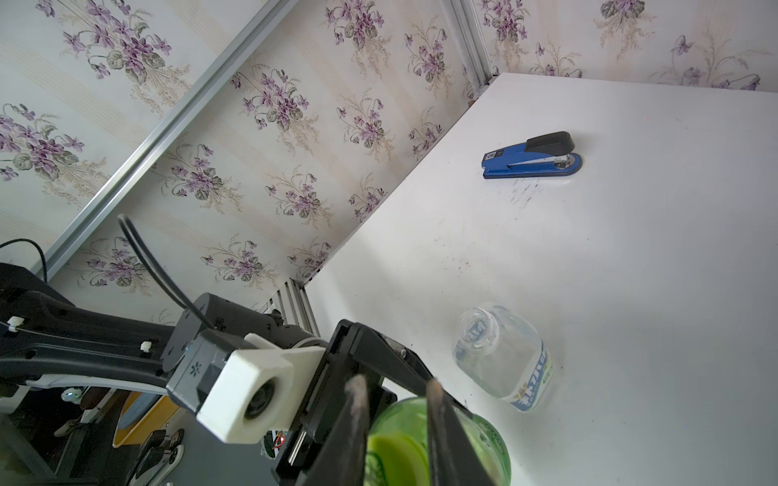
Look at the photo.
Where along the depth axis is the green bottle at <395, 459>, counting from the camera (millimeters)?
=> Close to 91 millimeters.
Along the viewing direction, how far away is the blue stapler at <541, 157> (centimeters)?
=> Estimated at 43.8 centimeters.
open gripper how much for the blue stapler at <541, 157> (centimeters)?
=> Maybe 5.8 centimeters.
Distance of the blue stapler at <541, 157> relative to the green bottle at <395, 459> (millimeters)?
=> That's roughly 464 millimeters.
